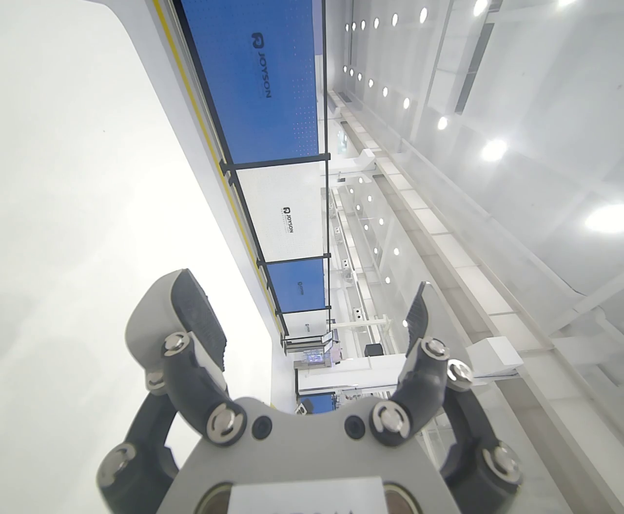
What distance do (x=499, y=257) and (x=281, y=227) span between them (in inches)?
136.70

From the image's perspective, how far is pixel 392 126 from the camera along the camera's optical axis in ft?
18.298

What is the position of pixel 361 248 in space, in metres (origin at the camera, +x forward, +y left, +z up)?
(6.971, -1.736, 0.691)

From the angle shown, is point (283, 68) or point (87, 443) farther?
point (283, 68)

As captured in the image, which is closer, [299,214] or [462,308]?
[299,214]

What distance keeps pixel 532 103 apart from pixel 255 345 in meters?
4.371

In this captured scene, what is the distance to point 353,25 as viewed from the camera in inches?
256.34

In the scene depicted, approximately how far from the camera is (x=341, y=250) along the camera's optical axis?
22.570 ft

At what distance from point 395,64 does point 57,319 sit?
7.345m

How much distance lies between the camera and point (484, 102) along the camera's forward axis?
10.957 ft

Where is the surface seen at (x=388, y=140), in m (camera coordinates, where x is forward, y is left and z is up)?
(5.800, -2.170, 3.436)

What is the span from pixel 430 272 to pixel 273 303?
330.3 centimetres

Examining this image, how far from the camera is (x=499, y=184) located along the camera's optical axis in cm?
328.9

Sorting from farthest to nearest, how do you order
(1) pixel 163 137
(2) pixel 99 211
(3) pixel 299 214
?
(3) pixel 299 214 → (1) pixel 163 137 → (2) pixel 99 211

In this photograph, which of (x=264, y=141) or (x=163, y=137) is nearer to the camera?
(x=163, y=137)

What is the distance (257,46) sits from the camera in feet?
5.484

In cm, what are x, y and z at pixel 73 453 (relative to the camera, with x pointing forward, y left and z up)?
(18.1, 20.5, -16.1)

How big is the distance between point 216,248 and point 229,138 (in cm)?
206.1

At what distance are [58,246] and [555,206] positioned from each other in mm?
4169

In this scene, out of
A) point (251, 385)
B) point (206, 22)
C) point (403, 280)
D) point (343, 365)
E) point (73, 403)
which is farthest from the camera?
point (403, 280)

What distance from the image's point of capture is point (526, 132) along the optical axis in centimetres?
282.1

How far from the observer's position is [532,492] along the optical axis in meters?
2.699

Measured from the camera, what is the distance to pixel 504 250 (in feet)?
11.060
